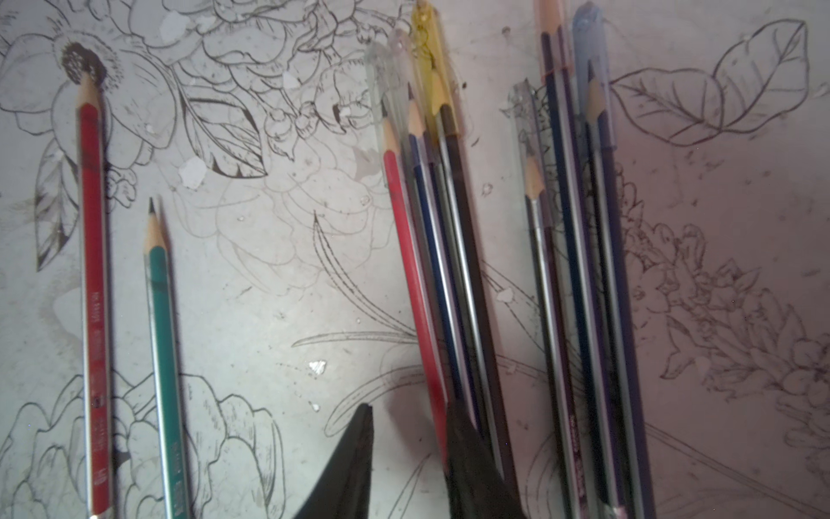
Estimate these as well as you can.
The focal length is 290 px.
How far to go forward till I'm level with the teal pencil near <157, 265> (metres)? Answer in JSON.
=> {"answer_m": 0.035}
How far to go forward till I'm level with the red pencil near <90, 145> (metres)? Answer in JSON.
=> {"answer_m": 0.059}
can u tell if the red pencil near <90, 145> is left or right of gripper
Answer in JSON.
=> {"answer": "left"}
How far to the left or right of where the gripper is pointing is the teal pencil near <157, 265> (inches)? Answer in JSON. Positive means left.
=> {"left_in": 3.8}
